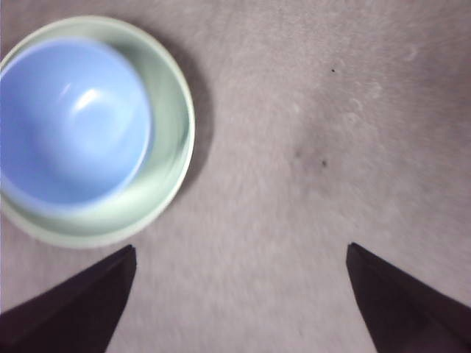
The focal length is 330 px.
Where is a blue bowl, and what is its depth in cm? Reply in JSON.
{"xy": [76, 117], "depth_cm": 30.6}
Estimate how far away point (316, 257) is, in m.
0.289
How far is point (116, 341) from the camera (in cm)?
30.5
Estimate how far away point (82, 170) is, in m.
0.303
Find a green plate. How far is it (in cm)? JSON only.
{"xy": [125, 213], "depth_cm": 29.8}
